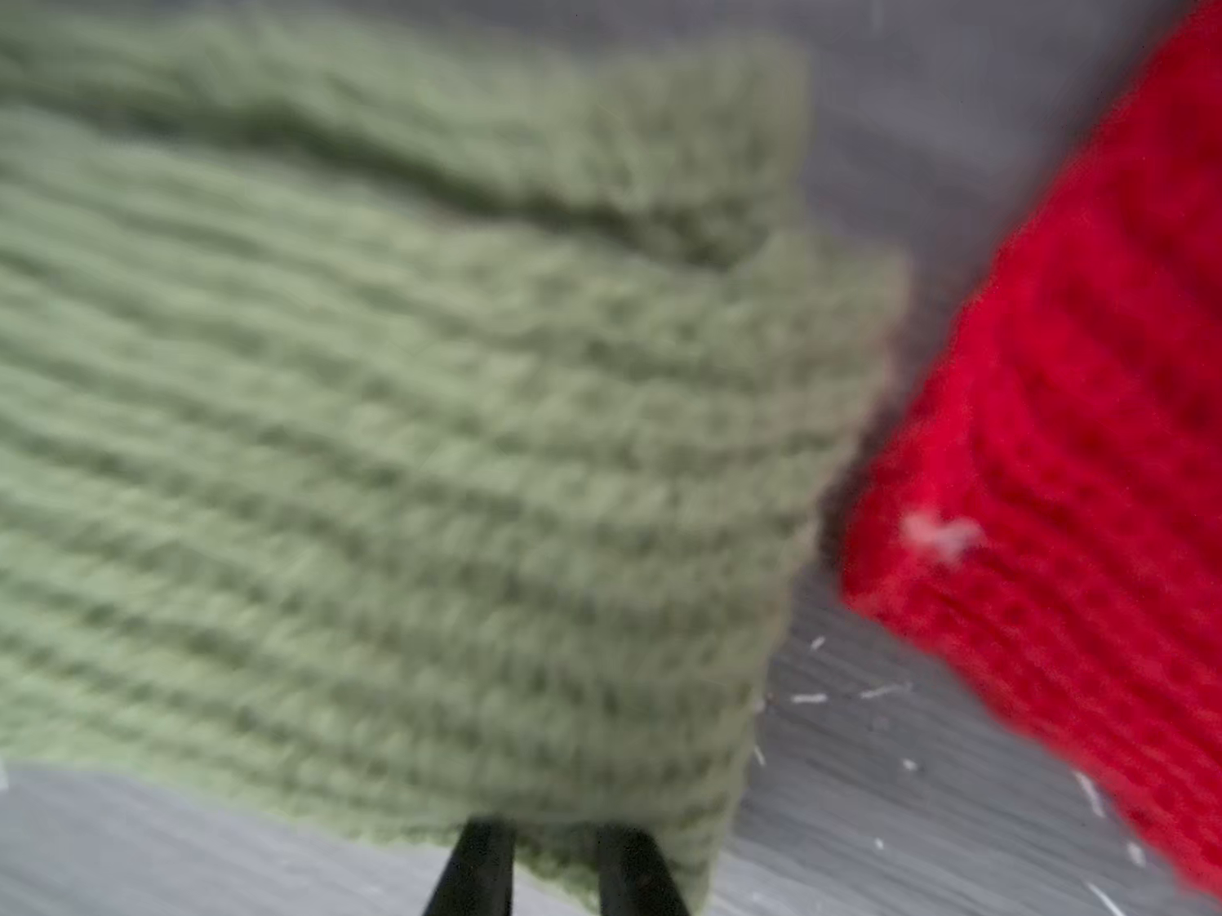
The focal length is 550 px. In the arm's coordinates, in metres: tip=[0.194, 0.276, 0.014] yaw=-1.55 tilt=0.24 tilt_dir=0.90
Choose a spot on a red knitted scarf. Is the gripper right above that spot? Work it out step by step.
Red knitted scarf: pixel (1170, 425)
Going straight down, the gripper lands at: (584, 790)
Offset right in the image: about 0.063 m
Offset up in the image: about 0.067 m
Image right, in the arm's axes = (cos(yaw), sin(yaw)) = (cos(-1.55), sin(-1.55)) = (0.021, -1.000)
Image up, in the arm's axes = (-sin(yaw), cos(yaw)) = (1.000, 0.021)
Move = offset right * image right + offset up * image up = 0.063 * (0.021, -1.000) + 0.067 * (1.000, 0.021) = (0.068, -0.062) m
Goal = tip + move = (0.194, 0.276) + (0.068, -0.062) = (0.262, 0.214) m
Distance to move = sqrt(0.068^2 + (-0.062)^2) = 0.092 m
Lined up (within 0.02 m)? 0.092 >= 0.02, so no
